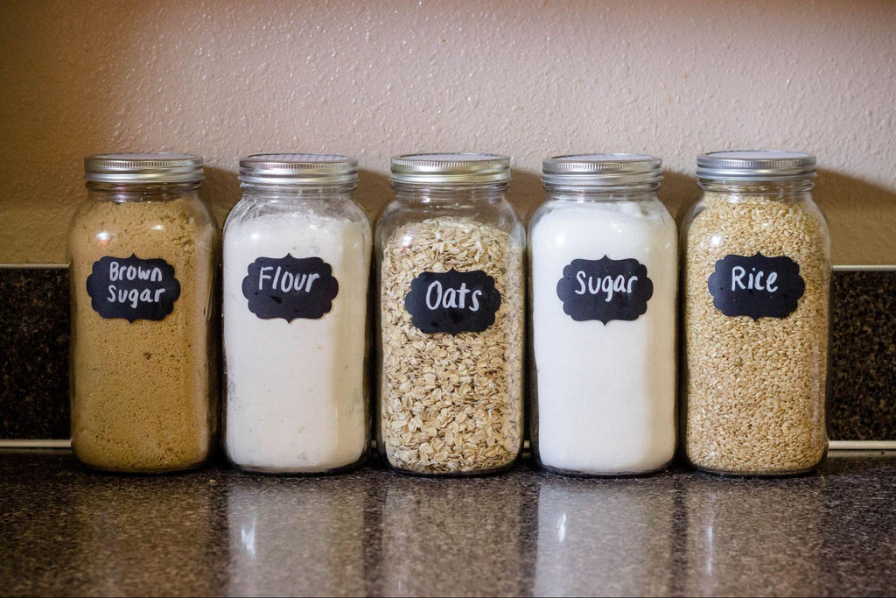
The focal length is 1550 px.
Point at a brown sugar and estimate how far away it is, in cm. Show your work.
Pixel: (144, 356)
Edge pixels: (142, 469), (150, 202)
Apparent span = sqrt((150 - 142)^2 + (469 - 202)^2) = 267 px
Actual span ≈ 19.4 cm
Depth = focal length * actual span / apparent span = 1550 * 19.4 / 267 = 112.6 cm
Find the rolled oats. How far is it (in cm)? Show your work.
Pixel: (448, 367)
Edge pixels: (450, 216), (451, 473)
Apparent span = sqrt((451 - 450)^2 + (473 - 216)^2) = 257 px
Actual span ≈ 18.6 cm
Depth = focal length * actual span / apparent span = 1550 * 18.6 / 257 = 112.2 cm
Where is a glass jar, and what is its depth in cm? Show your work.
Pixel: (754, 315)
Edge pixels: (754, 474), (757, 151)
Apparent span = sqrt((757 - 754)^2 + (474 - 151)^2) = 323 px
Actual span ≈ 23.3 cm
Depth = focal length * actual span / apparent span = 1550 * 23.3 / 323 = 111.8 cm
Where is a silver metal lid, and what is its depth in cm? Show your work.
Pixel: (450, 169)
Edge pixels: (392, 169), (509, 167)
Apparent span = sqrt((509 - 392)^2 + (169 - 167)^2) = 117 px
Actual span ≈ 8.5 cm
Depth = focal length * actual span / apparent span = 1550 * 8.5 / 117 = 112.6 cm
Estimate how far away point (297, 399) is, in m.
1.12
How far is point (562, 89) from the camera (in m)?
1.21
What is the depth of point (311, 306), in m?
1.11
